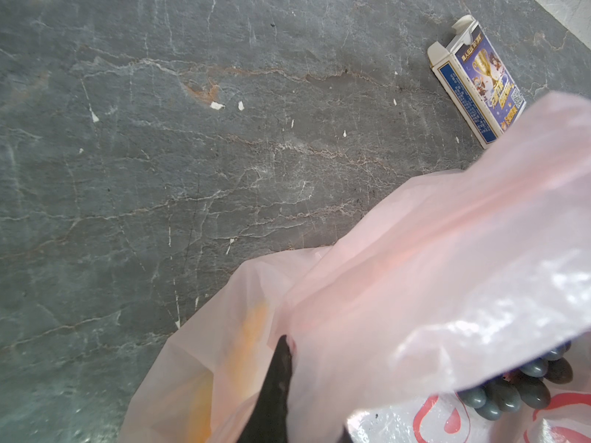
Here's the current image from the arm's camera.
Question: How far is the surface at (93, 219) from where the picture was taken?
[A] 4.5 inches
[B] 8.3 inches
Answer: A

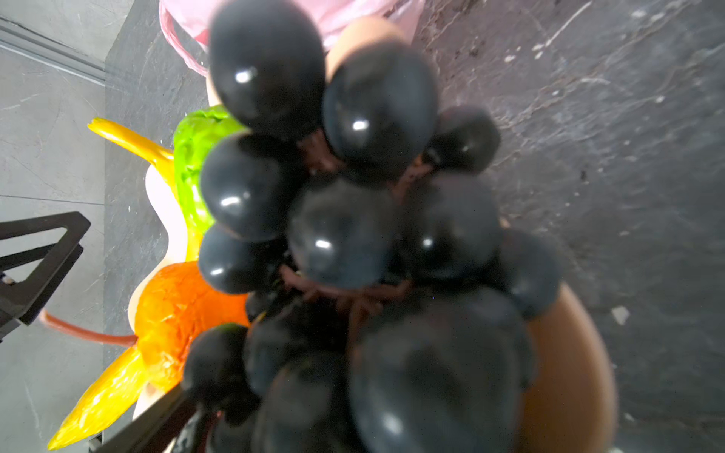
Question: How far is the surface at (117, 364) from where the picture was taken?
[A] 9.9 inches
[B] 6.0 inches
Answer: B

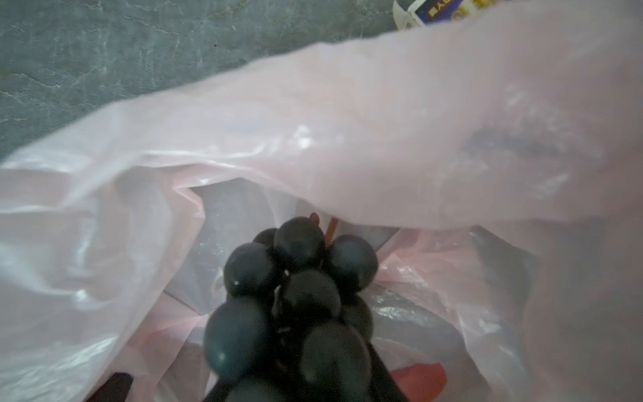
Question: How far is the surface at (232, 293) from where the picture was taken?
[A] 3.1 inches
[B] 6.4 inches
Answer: A

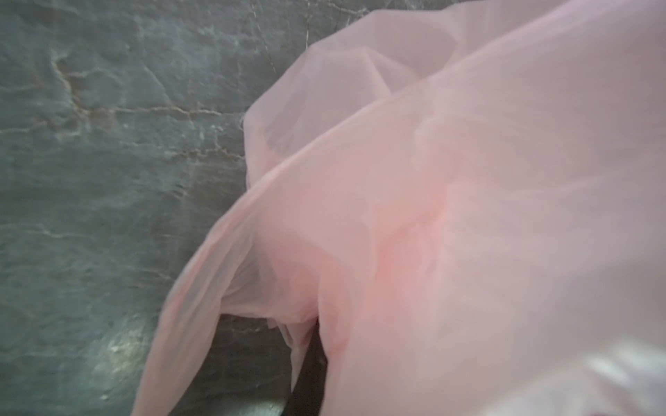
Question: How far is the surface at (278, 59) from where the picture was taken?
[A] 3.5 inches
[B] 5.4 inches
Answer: A

